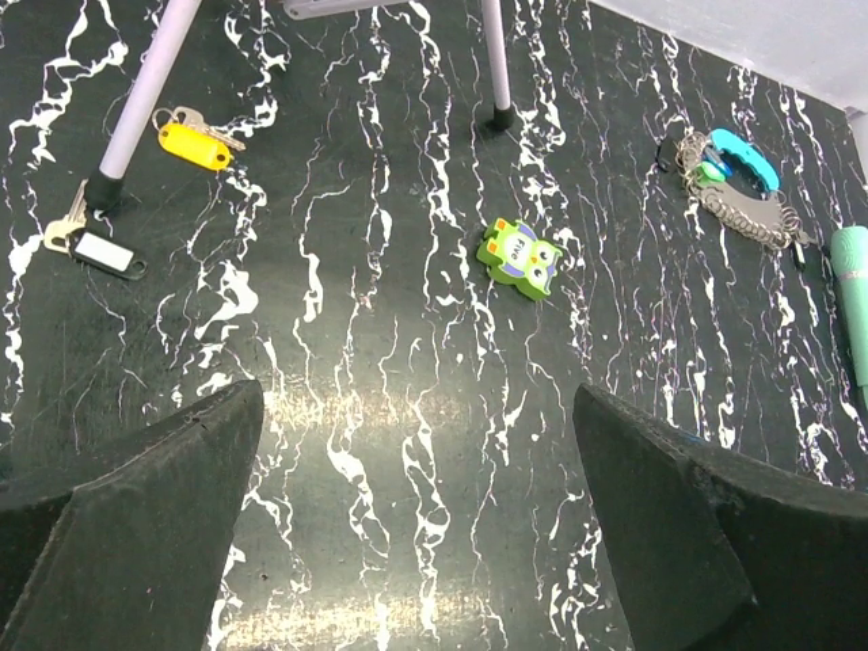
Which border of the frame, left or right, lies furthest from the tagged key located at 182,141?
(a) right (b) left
a

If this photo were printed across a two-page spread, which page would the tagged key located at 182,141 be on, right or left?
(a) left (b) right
a

